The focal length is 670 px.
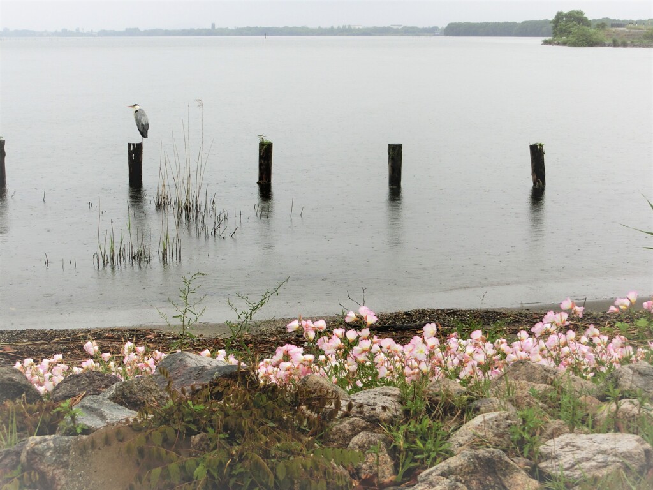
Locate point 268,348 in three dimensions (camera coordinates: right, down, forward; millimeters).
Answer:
(-599, 1076, 6938)

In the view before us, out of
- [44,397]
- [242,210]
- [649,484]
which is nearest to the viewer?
[649,484]

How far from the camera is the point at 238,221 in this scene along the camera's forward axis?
16.4 meters

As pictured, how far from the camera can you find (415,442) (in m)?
3.39

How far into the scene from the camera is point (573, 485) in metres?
2.93

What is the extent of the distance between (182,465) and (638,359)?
338cm

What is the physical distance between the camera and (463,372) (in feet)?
14.6

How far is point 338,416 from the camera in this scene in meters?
3.47

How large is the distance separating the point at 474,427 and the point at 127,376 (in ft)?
8.87

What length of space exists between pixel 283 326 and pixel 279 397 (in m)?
5.09

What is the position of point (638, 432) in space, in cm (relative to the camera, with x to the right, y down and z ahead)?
(158, 95, 339)

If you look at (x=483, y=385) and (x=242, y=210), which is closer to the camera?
(x=483, y=385)

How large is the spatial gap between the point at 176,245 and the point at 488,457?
10.9 meters

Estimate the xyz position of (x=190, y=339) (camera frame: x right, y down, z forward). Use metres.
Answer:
(-1.46, 1.02, 7.18)

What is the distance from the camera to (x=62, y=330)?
27.6ft

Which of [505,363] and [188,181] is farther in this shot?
[188,181]

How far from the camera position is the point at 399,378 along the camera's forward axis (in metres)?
4.13

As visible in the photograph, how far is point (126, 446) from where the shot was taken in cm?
290

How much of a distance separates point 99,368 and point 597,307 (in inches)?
270

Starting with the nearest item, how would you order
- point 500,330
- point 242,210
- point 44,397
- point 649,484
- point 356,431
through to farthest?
point 649,484 < point 356,431 < point 44,397 < point 500,330 < point 242,210

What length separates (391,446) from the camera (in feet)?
10.6

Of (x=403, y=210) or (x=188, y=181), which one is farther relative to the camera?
(x=403, y=210)

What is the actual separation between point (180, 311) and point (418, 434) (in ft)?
21.0
